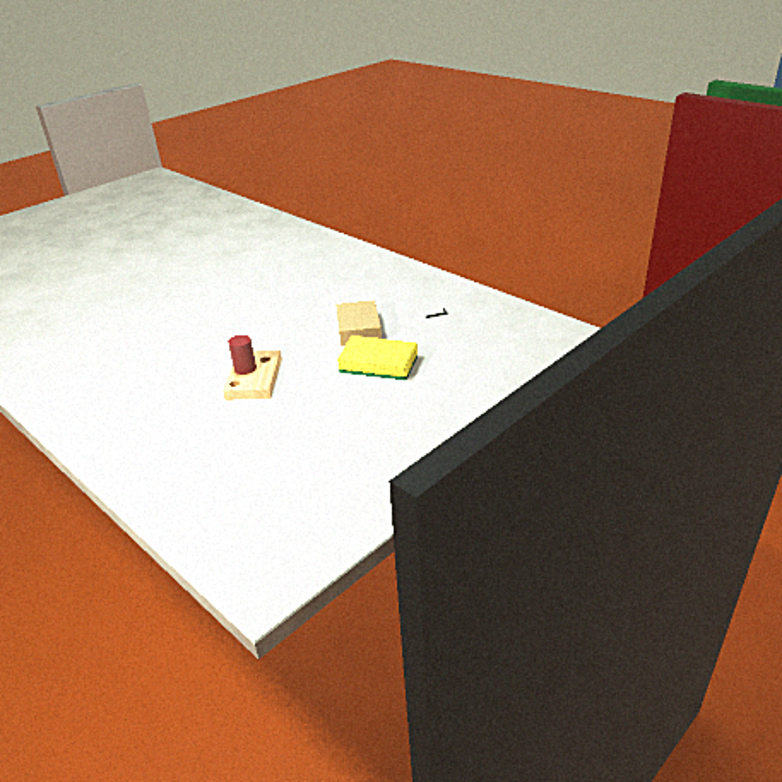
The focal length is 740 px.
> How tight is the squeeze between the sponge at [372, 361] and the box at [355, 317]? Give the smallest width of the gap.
12 mm.
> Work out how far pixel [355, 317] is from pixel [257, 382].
216 mm.
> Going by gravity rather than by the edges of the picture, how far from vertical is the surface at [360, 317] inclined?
90 degrees.
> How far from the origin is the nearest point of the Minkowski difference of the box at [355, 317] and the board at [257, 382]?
97 mm.
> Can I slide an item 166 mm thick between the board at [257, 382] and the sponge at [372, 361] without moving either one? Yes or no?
No.
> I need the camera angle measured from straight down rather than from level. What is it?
55 degrees.
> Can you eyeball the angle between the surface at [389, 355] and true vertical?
89 degrees.
